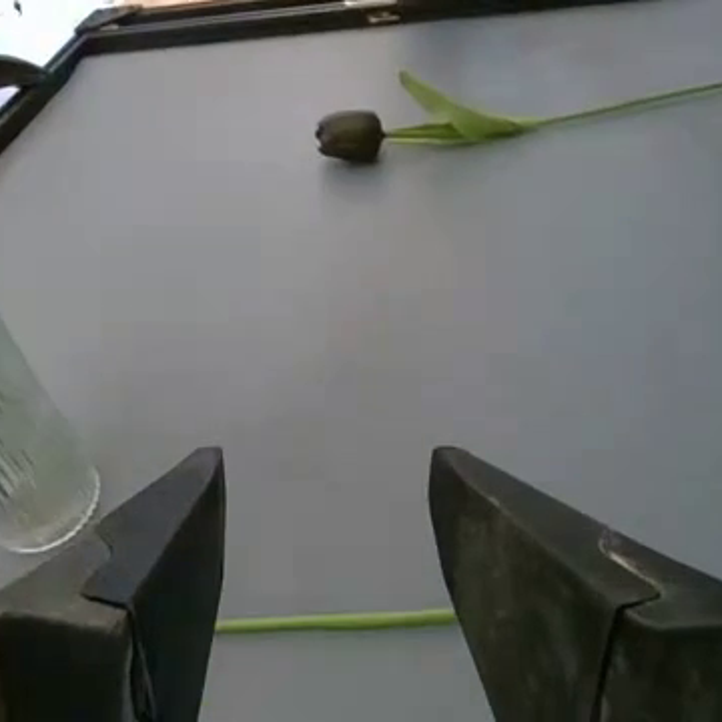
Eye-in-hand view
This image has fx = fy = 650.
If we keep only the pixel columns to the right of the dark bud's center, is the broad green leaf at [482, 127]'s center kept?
Yes.
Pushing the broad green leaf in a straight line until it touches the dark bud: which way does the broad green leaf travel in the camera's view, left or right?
Left.
